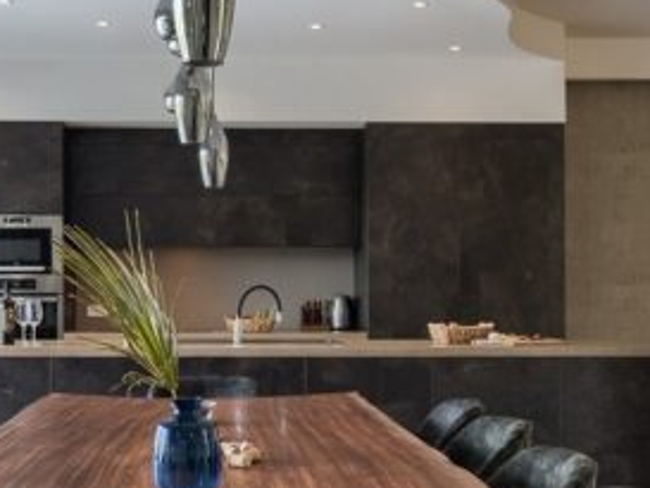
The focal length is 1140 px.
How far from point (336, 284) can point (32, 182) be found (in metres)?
2.24

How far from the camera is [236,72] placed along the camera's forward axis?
7.35 metres

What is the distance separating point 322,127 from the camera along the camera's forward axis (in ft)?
24.6

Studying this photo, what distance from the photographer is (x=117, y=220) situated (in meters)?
7.51

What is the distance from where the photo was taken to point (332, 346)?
5.74 meters

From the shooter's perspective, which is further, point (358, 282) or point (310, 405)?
point (358, 282)

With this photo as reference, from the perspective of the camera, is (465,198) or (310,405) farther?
(465,198)

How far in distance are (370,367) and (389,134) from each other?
2.16m

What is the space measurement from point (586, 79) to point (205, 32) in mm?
6631

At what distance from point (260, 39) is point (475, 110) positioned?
1.56 metres

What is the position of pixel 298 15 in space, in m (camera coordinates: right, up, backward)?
(-0.15, 1.21, -6.20)

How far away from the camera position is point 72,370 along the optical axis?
5523 millimetres

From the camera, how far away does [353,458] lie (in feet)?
8.66

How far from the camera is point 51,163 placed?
7.11 metres

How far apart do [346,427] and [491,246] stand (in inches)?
170

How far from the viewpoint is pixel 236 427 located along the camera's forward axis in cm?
325

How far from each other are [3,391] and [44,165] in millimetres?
2064

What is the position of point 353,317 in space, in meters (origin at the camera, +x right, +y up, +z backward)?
(0.18, -0.50, -7.72)

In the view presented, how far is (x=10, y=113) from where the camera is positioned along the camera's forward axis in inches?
280

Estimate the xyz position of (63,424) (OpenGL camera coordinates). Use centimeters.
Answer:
(-78, -54, -332)
